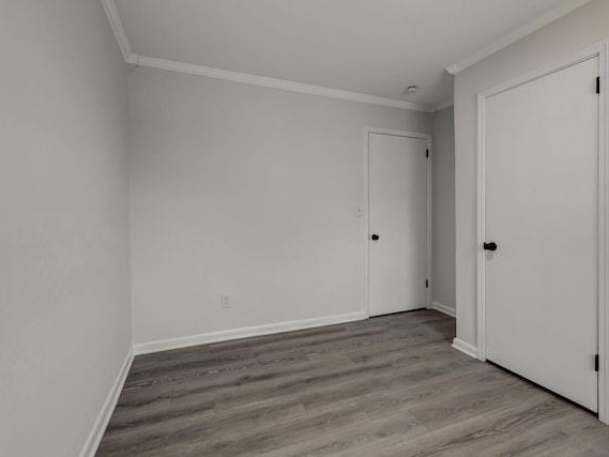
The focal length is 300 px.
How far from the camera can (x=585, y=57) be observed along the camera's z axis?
5.52 feet

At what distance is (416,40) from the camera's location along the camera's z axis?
2.18 m

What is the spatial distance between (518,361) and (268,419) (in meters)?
1.81

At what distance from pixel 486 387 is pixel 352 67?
8.88ft

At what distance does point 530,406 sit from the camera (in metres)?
1.80

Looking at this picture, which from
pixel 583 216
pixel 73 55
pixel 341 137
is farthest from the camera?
pixel 341 137

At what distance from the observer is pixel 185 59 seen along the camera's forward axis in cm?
249

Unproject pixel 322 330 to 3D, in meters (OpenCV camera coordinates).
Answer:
(0.19, 1.04, 3.02)

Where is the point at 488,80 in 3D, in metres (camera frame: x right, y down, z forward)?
(1.42, -1.14, 2.24)

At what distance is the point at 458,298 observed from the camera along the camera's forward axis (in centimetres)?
257

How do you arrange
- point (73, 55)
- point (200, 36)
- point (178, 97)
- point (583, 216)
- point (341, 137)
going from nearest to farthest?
point (73, 55), point (583, 216), point (200, 36), point (178, 97), point (341, 137)

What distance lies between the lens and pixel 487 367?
7.39 ft

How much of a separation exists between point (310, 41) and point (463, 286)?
2.32 m

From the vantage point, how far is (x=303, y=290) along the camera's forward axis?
3053mm

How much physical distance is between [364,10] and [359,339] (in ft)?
8.54

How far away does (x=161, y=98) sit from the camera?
2.55 metres

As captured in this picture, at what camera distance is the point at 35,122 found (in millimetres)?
1033

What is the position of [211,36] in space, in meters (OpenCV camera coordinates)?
(-0.67, -1.39, 2.17)

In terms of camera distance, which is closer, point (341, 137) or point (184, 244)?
point (184, 244)

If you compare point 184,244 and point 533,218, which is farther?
point 184,244

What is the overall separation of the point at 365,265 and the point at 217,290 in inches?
62.2

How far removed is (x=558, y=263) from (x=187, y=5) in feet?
9.32

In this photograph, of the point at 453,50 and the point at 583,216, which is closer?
the point at 583,216
